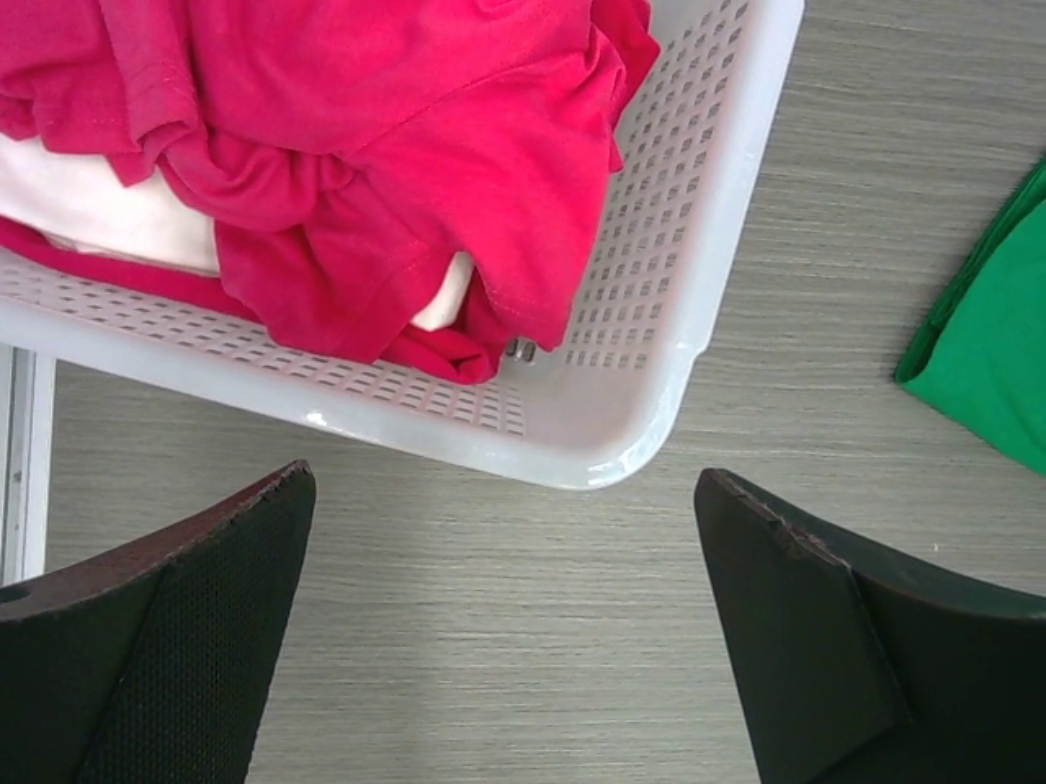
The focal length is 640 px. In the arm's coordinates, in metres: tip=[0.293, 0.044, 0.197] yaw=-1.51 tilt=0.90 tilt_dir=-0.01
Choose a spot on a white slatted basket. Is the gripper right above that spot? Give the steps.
White slatted basket: pixel (572, 417)
Spot straight below the gripper: (493, 451)
Error right in the picture ≈ 0.033 m
Error up in the picture ≈ 0.012 m
Picture right, in the arm's axes = (cos(yaw), sin(yaw)) = (cos(-1.51), sin(-1.51)) = (0.061, -0.998)
Picture up, in the arm's axes = (-sin(yaw), cos(yaw)) = (0.998, 0.061)
Move = error right × picture right + error up × picture up = 0.033 × (0.061, -0.998) + 0.012 × (0.998, 0.061) = (0.014, -0.032) m
Target = tip + move = (0.293, 0.044) + (0.014, -0.032) = (0.307, 0.012) m
Distance to move = √(0.014² + (-0.032)²) = 0.035 m
Lined up (within 0.02 m)? 0.035 ≥ 0.02, so no
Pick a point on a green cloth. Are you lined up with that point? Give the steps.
Green cloth: pixel (974, 360)
Spot straight below the gripper: (493, 451)
Error right in the picture ≈ 0.264 m
Error up in the picture ≈ 0.041 m
Picture right, in the arm's axes = (cos(yaw), sin(yaw)) = (cos(-1.51), sin(-1.51)) = (0.061, -0.998)
Picture up, in the arm's axes = (-sin(yaw), cos(yaw)) = (0.998, 0.061)
Move = error right × picture right + error up × picture up = 0.264 × (0.061, -0.998) + 0.041 × (0.998, 0.061) = (0.057, -0.261) m
Target = tip + move = (0.293, 0.044) + (0.057, -0.261) = (0.350, -0.217) m
Distance to move = √(0.057² + (-0.261)²) = 0.267 m
Lined up (within 0.02 m)? 0.267 ≥ 0.02, so no
